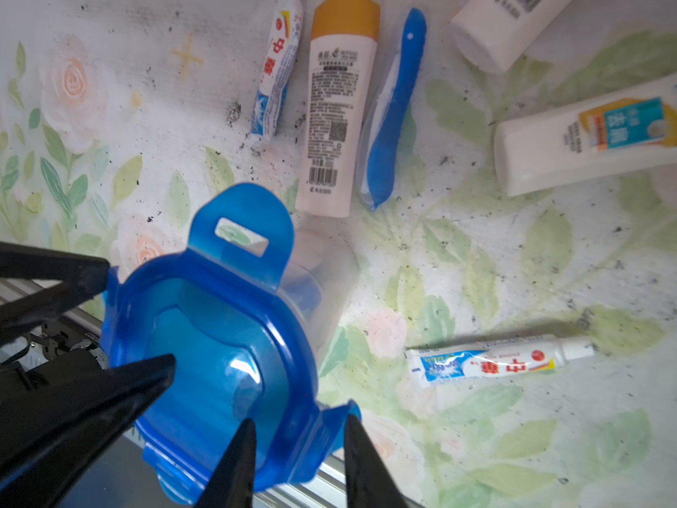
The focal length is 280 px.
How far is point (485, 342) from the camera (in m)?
0.194
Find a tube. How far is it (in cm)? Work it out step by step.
Pixel: (345, 20)
Edge pixels: (307, 104), (363, 109)
Apparent size = √((363 − 307)² + (109 − 104)²) = 56 px
Real size ≈ 3.5 cm
Distance = focal length × real size / apparent size = 280 × 3.5 / 56 = 17.5 cm
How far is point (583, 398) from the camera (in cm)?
18.6
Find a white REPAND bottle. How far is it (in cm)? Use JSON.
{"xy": [495, 28], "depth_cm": 14.2}
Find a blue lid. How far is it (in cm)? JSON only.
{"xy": [199, 305], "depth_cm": 9.2}
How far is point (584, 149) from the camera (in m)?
0.140
